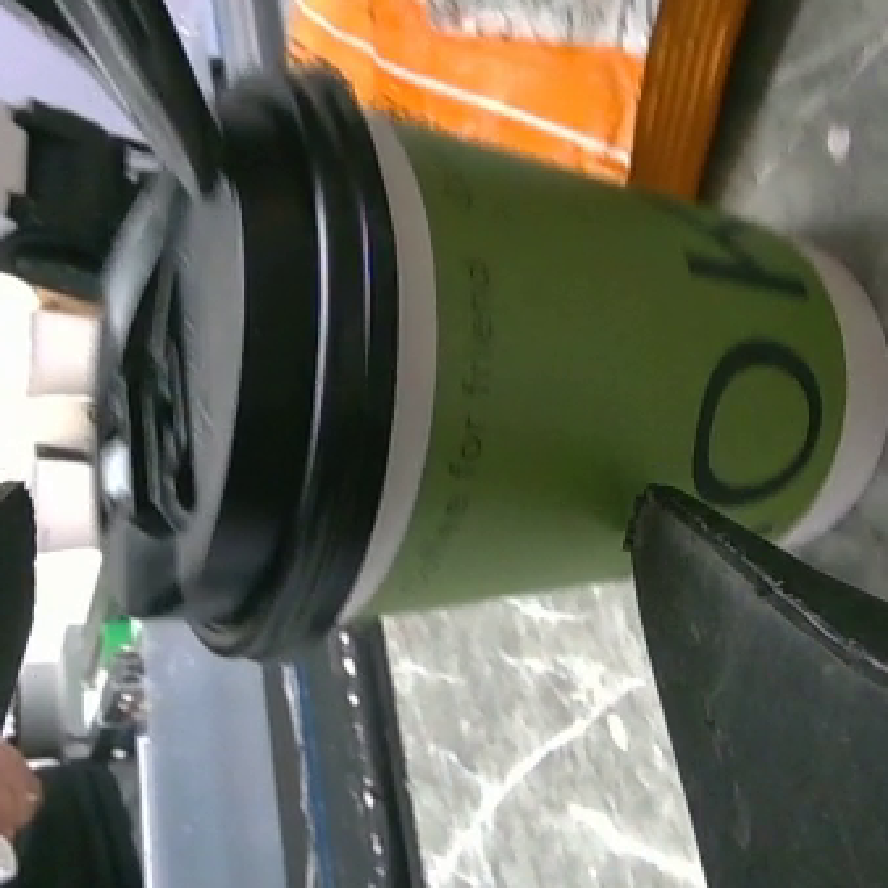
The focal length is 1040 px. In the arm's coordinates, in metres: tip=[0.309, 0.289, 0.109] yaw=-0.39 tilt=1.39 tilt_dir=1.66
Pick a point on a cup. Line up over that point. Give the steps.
Cup: at (424, 382)
Where the gripper would land: (334, 506)
Error right in the image ≈ 0.027 m
Error up in the image ≈ 0.013 m
Image right, in the arm's axes = (cos(yaw), sin(yaw)) = (cos(-0.39), sin(-0.39)) = (0.925, -0.380)
Image up, in the arm's axes = (-sin(yaw), cos(yaw)) = (0.380, 0.925)
Move = error right × image right + error up × image up = 0.027 × (0.925, -0.380) + 0.013 × (0.380, 0.925) = (0.030, 0.002) m
New position = tip + move = (0.309, 0.289) + (0.030, 0.002) = (0.339, 0.291) m
Distance to move = √(0.030² + 0.002²) = 0.030 m
Lined up already (within 0.02 m)? 0.030 ≥ 0.02, so no
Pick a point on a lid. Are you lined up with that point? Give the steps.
Lid: at (243, 408)
Where the gripper would land: (334, 506)
Error right in the image ≈ 0.022 m (measured parallel to the ground, though from here the point appears left of the landing spot)
Error up in the image ≈ 0.010 m
Image right, in the arm's axes = (cos(yaw), sin(yaw)) = (cos(-0.39), sin(-0.39)) = (0.925, -0.380)
Image up, in the arm's axes = (-sin(yaw), cos(yaw)) = (0.380, 0.925)
Move = error right × image right + error up × image up = 0.022 × (0.925, -0.380) + 0.010 × (0.380, 0.925) = (0.024, 0.001) m
New position = tip + move = (0.309, 0.289) + (0.024, 0.001) = (0.333, 0.290) m
Distance to move = √(0.024² + 0.001²) = 0.024 m
Lined up (within 0.02 m)? 0.024 ≥ 0.02, so no
